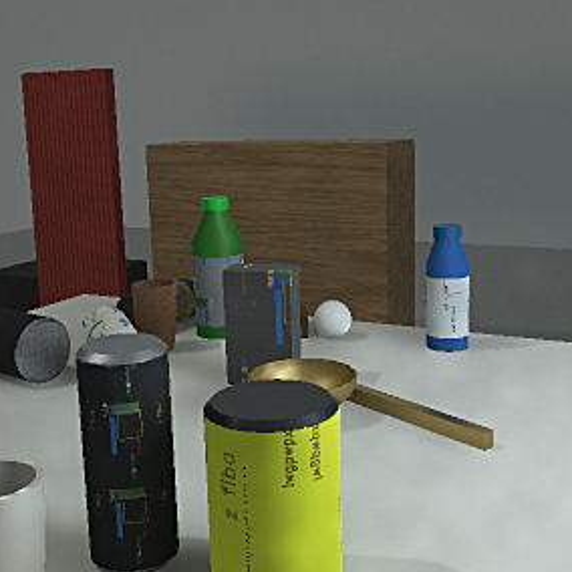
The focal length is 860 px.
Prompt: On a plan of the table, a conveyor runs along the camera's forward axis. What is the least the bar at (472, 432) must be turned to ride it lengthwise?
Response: 38 deg.

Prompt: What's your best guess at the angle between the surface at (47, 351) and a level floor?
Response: 90 deg.

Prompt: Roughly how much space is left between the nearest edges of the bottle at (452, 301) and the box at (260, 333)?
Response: 16.2 centimeters.

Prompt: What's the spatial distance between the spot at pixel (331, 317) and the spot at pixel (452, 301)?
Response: 13.8 centimeters.

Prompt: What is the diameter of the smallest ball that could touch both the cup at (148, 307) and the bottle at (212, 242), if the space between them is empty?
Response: 3.7 centimeters.

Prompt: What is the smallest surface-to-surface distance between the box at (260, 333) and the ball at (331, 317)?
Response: 12.3 centimeters.

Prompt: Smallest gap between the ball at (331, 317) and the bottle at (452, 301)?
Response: 8.7 centimeters.

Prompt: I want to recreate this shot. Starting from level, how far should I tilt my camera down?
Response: 12 deg.

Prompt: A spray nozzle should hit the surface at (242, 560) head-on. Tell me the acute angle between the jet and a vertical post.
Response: 90 deg.

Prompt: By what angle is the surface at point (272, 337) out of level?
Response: 90 deg.

